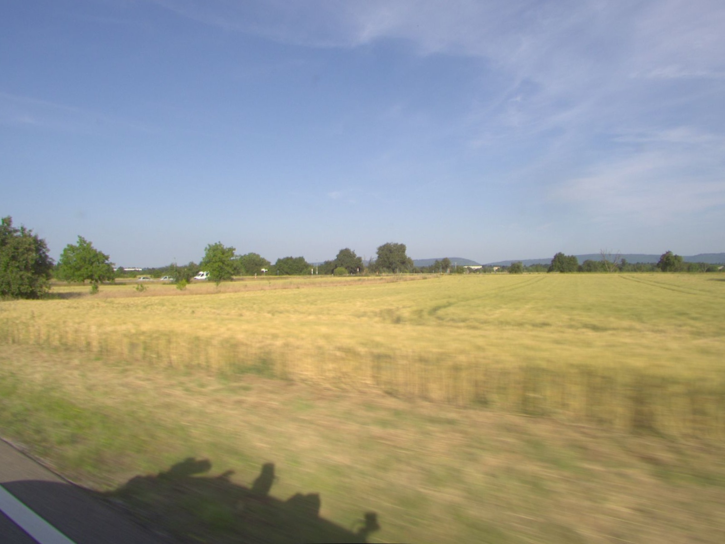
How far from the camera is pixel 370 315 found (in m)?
16.6

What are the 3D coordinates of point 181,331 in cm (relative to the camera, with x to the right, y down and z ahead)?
(-362, 115, 884)

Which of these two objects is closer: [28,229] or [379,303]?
[379,303]

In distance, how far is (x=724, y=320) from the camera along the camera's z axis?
14.6m

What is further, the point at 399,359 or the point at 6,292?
the point at 6,292

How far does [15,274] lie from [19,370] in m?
24.3

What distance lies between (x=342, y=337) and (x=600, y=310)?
14.2 m

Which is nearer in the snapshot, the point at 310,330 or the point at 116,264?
the point at 310,330

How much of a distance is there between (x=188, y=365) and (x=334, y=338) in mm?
2957

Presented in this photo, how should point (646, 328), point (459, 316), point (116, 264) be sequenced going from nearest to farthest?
point (646, 328) < point (459, 316) < point (116, 264)

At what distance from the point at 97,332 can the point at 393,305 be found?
541 inches

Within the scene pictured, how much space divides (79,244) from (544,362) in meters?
79.2

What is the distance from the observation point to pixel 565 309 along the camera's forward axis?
18820 mm

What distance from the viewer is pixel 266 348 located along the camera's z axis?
750cm

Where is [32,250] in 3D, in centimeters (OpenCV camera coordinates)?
(-2115, -134, 2824)

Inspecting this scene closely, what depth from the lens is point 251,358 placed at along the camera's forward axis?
762cm

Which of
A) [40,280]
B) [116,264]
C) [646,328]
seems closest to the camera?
[646,328]

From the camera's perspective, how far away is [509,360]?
5813mm

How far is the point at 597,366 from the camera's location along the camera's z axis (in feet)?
17.7

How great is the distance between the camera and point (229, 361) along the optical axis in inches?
305

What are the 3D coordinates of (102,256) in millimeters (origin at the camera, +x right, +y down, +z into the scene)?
(-41564, -2398, 70454)

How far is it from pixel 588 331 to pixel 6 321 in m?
16.2

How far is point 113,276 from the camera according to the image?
72.0 meters
